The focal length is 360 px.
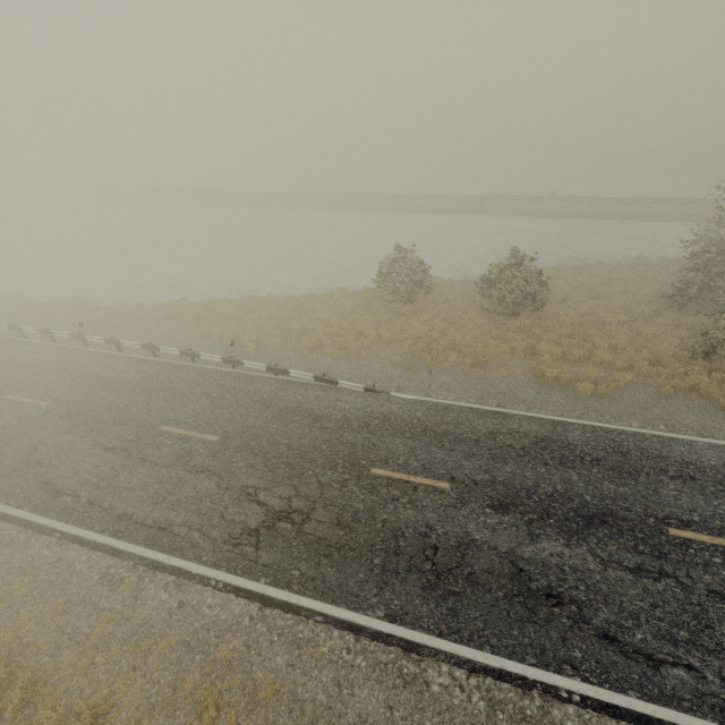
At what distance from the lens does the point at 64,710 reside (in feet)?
22.2

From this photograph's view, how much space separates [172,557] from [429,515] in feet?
21.1

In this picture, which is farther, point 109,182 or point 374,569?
point 109,182

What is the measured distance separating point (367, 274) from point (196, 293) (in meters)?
11.1

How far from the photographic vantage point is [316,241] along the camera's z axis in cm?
3122

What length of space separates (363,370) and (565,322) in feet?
33.9

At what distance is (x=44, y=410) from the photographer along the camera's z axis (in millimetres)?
13359

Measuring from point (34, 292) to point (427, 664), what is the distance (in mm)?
31296

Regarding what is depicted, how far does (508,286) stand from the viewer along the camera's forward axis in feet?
54.3

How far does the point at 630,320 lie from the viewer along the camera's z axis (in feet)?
56.7

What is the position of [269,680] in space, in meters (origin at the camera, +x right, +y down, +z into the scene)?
(-1.80, 6.14, 7.00)

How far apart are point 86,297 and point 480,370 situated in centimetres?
2261

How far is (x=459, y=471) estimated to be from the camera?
34.0ft

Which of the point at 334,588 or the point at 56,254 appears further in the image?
the point at 56,254

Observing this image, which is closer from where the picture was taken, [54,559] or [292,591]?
[292,591]

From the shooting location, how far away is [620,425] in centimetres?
1177

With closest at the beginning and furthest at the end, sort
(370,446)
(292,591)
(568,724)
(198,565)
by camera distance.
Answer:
(568,724), (292,591), (198,565), (370,446)

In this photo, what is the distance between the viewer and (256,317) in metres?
19.0

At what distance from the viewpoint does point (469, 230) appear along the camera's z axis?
1245 inches

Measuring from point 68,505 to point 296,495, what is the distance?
21.0 feet

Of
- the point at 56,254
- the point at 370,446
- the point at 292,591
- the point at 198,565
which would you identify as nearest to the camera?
the point at 292,591

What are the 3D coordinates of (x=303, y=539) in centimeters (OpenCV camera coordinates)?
(-148, 440, 900)

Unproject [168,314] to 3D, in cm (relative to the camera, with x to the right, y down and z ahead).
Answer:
(-1061, -263, 1980)
